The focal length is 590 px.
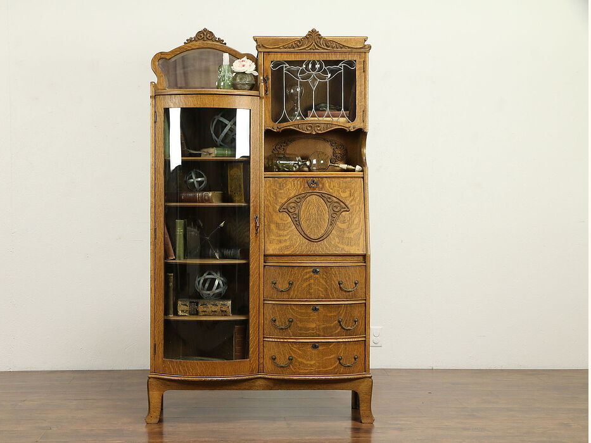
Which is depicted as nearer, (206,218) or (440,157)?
(206,218)

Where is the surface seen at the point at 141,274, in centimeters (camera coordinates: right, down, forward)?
(-93, 32, 354)

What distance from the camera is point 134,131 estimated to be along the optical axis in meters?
3.50

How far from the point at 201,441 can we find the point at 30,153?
2040 mm

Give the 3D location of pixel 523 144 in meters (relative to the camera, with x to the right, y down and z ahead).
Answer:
(1.41, -0.48, 3.76)

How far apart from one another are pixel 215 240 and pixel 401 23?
74.2 inches

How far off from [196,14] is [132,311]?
183 cm

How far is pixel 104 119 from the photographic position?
348 centimetres

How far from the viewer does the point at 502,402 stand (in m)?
3.09

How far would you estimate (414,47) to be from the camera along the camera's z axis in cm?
366

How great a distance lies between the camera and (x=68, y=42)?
345cm

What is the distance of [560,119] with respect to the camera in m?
3.79

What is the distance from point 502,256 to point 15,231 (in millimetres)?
2985

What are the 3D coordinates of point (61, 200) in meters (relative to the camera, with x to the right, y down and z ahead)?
(-1.40, -0.12, 3.47)

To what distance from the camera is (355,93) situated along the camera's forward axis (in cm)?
281

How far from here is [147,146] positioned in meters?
3.52

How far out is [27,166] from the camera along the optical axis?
3.44m

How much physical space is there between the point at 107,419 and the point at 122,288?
1.01 meters

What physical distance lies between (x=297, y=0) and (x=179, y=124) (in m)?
1.40

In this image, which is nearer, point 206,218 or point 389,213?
point 206,218

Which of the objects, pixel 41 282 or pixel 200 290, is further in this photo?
pixel 41 282
